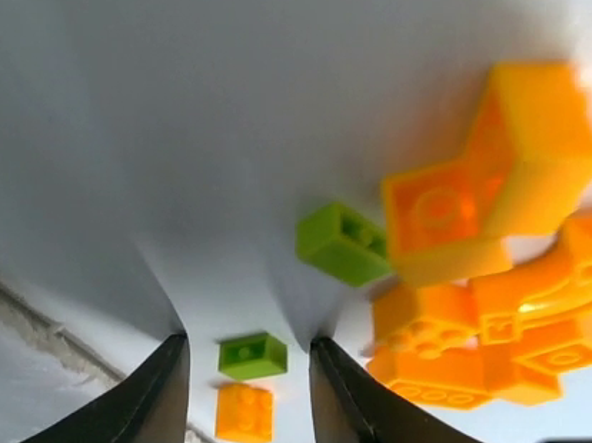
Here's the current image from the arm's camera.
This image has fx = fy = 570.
Ranking the objects by how close they appear to the image's bottom edge, closest first, does the curved orange lego at (532,317) rank above the green lego at (339,242)?
Answer: yes
Would the left-right distance between the curved orange lego at (532,317) and the green lego at (339,242) start shrinking if the curved orange lego at (532,317) rolled toward the left of the picture?
Answer: yes
Going from the bottom of the image toward the top, which do you get to later: the square orange lego at (578,342) or the green lego at (339,242)?
Answer: the green lego
Does nudging the green lego at (339,242) on its right side, as the camera sees it, move it farther or closer, relative to the square orange lego at (578,342)?
Answer: farther
If this photo were rotated 180 degrees, would the curved orange lego at (532,317) end up right of centre?
Answer: no
